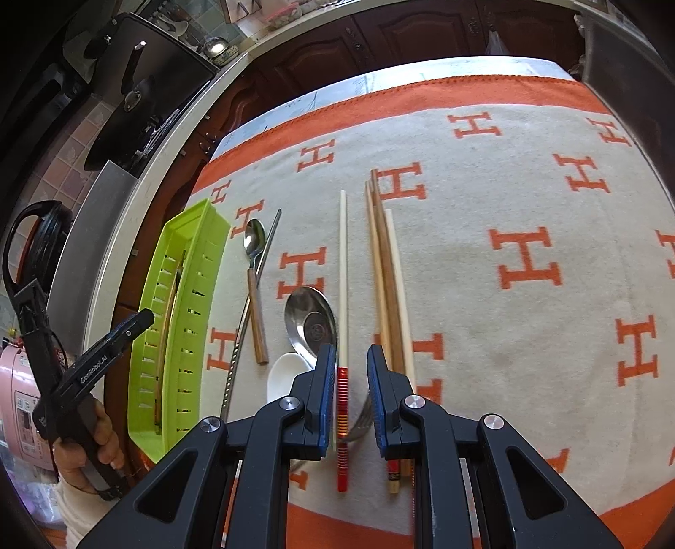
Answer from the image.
* **the tray z-depth:** 8.3 in
* **orange-and-cream H-patterned cloth pixel:** (527, 203)
* **the steel spoon @ (312, 325)-the spot at (513, 274) closer to camera:** The spot at (513, 274)
* **the wood-handled spoon z-depth:** 9.6 in
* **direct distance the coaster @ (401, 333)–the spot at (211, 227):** Not in the image
